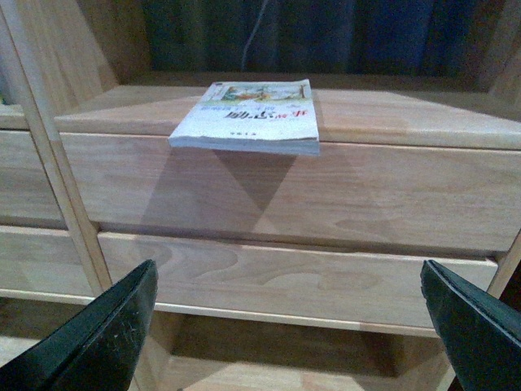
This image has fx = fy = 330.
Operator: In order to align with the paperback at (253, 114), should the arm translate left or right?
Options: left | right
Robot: left
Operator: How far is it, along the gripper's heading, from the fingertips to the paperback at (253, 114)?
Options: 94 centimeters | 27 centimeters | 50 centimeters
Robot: 27 centimeters
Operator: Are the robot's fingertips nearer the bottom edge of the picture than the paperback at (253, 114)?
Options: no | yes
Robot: yes
